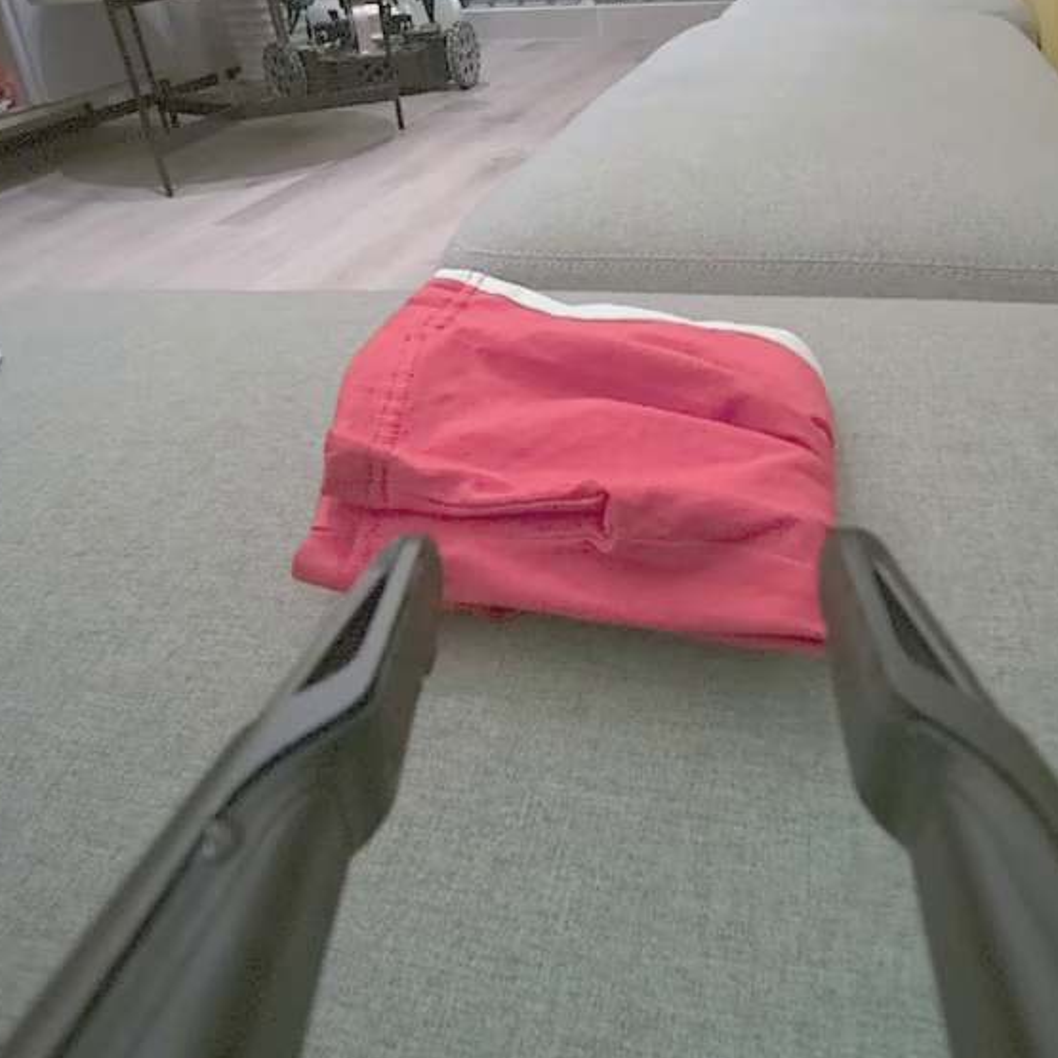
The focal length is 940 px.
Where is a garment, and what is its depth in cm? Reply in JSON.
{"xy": [590, 443], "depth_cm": 27.0}
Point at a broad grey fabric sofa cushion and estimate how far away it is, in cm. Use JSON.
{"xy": [862, 157], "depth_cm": 73.1}
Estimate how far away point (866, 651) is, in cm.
8.8
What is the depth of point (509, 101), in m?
2.845
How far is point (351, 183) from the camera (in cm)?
218.6
